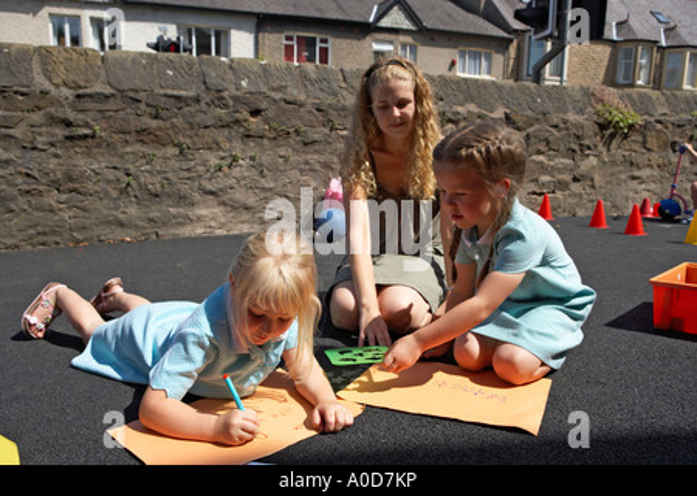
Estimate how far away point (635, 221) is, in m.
4.90
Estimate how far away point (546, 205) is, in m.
5.69
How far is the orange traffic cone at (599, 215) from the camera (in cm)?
528.9
